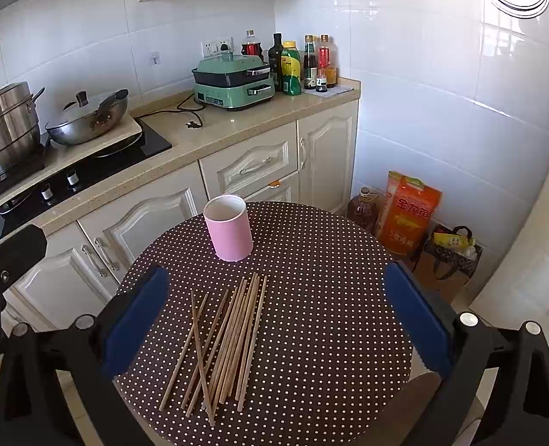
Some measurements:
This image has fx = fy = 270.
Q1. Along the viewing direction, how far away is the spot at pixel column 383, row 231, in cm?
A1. Looks like 132.5 centimeters.

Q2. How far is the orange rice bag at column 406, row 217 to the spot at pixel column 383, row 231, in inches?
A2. Best guess: 6.5 inches.

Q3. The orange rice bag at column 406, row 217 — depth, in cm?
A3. Estimated at 118.8 centimeters.

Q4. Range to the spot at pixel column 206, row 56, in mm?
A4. About 1124 millimeters.

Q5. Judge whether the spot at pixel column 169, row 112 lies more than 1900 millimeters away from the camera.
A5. no

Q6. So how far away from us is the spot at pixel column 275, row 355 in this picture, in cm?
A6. Maybe 39.6 centimeters.

